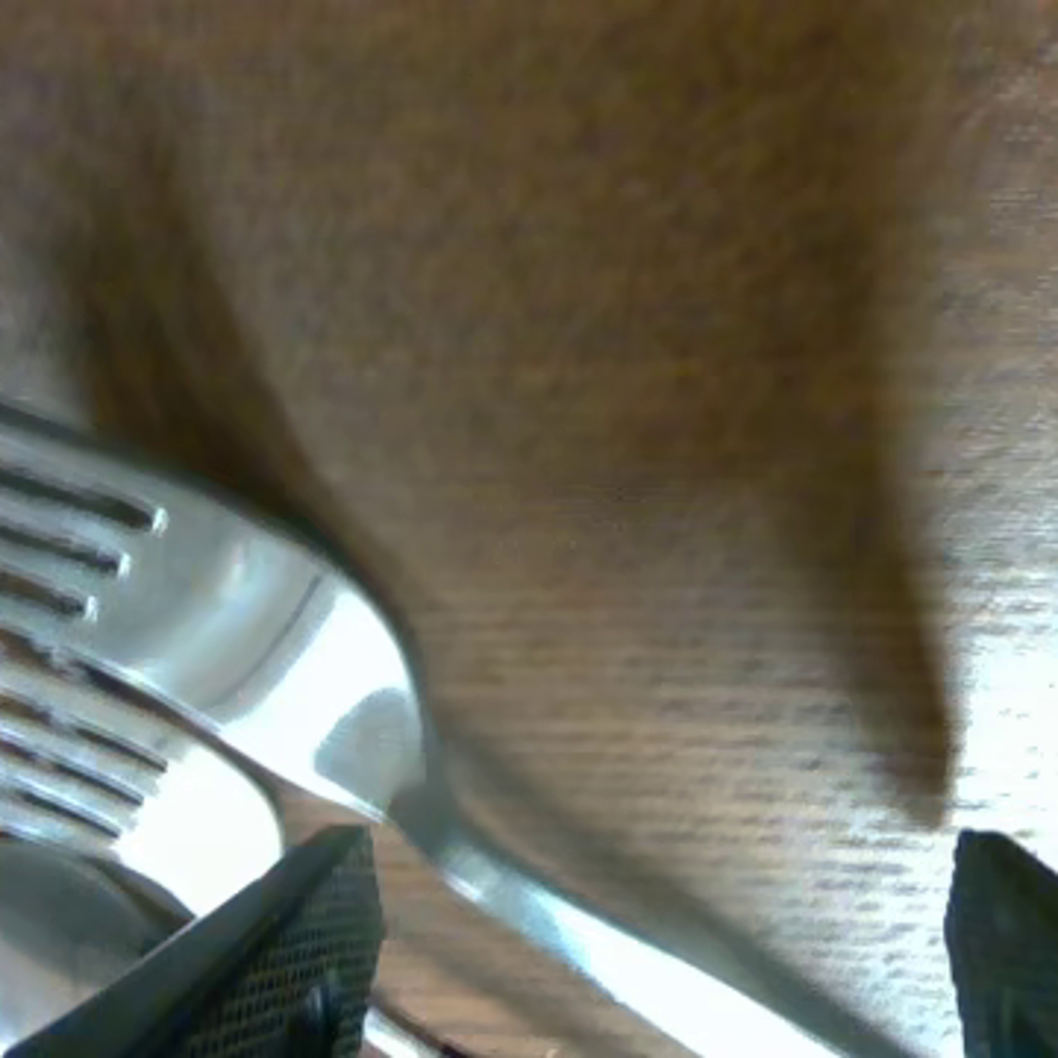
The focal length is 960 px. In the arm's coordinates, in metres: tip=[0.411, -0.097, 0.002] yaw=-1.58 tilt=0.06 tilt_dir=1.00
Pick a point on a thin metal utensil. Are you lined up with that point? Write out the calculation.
Thin metal utensil: at (24, 750)
Where the gripper would land: (656, 804)
Gap right in the picture ~ -0.072 m
Gap up in the picture ~ 0.002 m
Picture right, in the arm's axes = (cos(yaw), sin(yaw)) = (cos(-1.58), sin(-1.58)) = (-0.009, -1.000)
Picture up, in the arm's axes = (-sin(yaw), cos(yaw)) = (1.000, -0.009)
Move = gap right * picture right + gap up * picture up = -0.072 * (-0.009, -1.000) + 0.002 * (1.000, -0.009) = (0.003, 0.072) m
Target = tip + move = (0.411, -0.097) + (0.003, 0.072) = (0.414, -0.025) m
Distance to move = sqrt(0.003**2 + 0.072**2) = 0.072 m
Lined up (within 0.02 m)? 0.072 >= 0.02, so no
